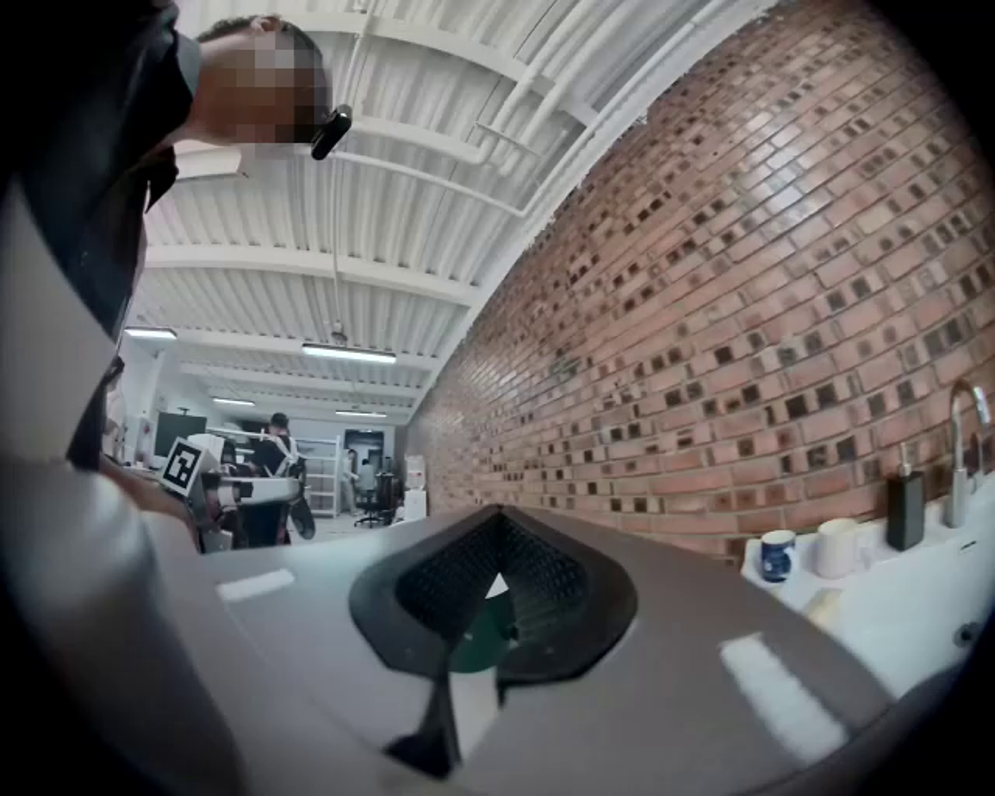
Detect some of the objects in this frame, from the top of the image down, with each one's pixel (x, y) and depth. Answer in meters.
1. black office chair: [369, 498]; 3.597 m
2. white box: [415, 507]; 3.185 m

